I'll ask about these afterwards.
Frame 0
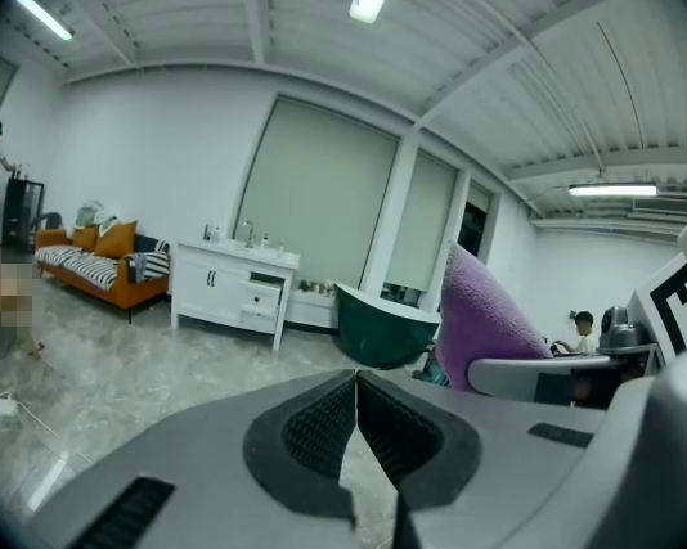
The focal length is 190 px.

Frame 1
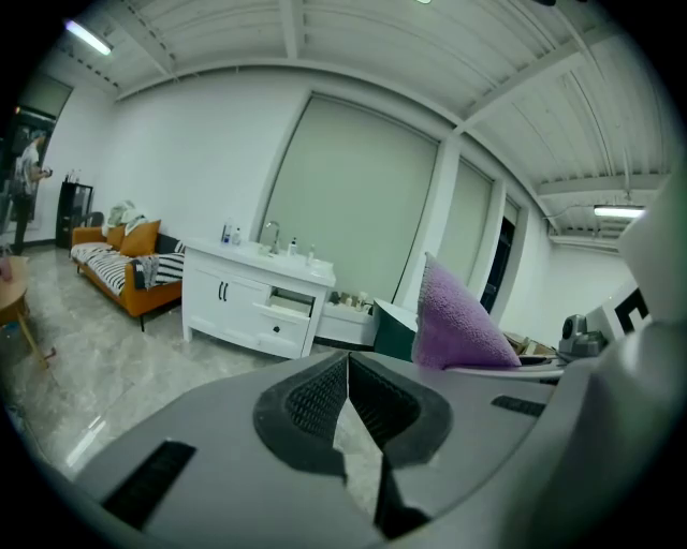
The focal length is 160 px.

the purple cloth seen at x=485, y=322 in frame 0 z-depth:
12 cm
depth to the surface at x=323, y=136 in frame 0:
192 cm
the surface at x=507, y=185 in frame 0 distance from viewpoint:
233 cm
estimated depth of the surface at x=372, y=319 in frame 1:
153 cm
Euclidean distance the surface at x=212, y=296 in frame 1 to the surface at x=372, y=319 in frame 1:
132 cm
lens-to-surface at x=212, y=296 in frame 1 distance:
86 cm
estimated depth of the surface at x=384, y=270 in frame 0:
220 cm
